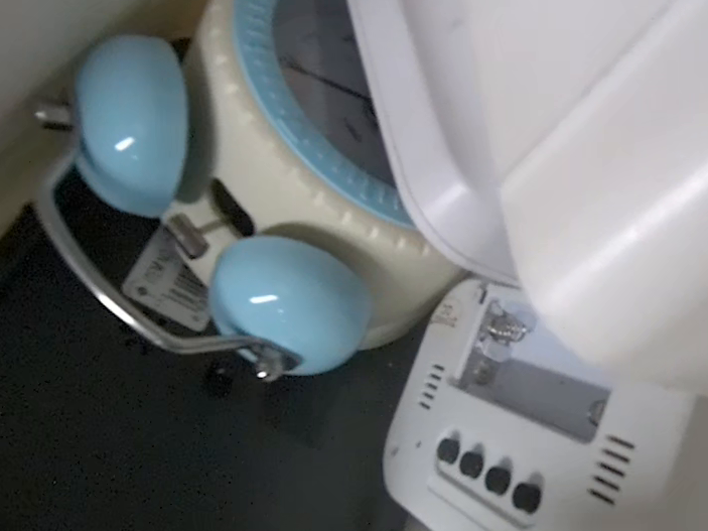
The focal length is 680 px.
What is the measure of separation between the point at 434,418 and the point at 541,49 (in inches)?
3.51

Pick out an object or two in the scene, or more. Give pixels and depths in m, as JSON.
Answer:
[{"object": "black-backed clock", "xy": [96, 452], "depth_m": 0.153}]

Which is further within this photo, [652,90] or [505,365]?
[505,365]

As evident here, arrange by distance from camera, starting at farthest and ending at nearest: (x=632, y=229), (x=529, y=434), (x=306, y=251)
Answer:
1. (x=306, y=251)
2. (x=529, y=434)
3. (x=632, y=229)

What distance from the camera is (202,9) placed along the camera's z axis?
0.18 m

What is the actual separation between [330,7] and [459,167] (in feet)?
0.21

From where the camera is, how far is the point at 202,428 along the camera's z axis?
0.16 meters

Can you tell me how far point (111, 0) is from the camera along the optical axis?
0.16 m

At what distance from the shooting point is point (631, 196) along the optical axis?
7.3cm

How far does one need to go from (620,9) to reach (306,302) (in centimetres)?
8.8

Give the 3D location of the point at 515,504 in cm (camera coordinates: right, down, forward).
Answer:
(3.0, 4.1, 12.0)

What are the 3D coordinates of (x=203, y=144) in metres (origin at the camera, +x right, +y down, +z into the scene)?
(-0.029, -0.023, 0.161)

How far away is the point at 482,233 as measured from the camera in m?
0.13

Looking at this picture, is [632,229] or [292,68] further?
[292,68]

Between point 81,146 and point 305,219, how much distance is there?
1.75 inches

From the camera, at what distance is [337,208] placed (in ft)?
0.49

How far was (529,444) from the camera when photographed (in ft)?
0.41

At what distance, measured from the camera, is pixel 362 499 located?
0.557 ft
